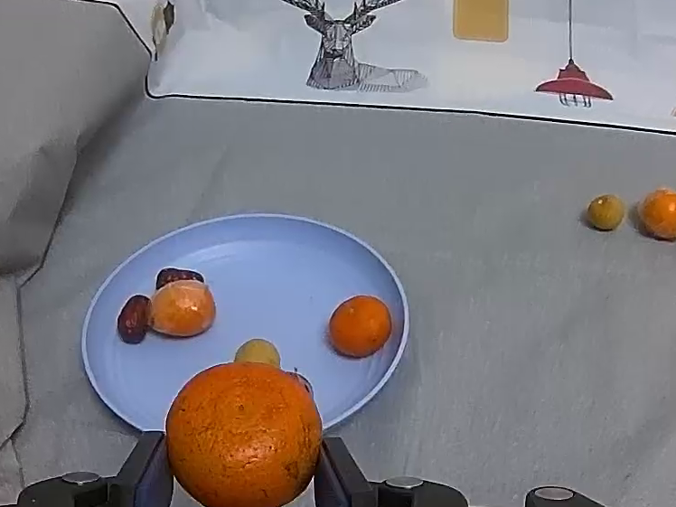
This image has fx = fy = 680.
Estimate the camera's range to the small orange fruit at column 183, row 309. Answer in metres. 0.412
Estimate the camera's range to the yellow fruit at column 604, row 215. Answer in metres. 0.447
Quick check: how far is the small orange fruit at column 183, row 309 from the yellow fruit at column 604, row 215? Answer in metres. 0.311
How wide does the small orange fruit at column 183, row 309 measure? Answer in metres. 0.040
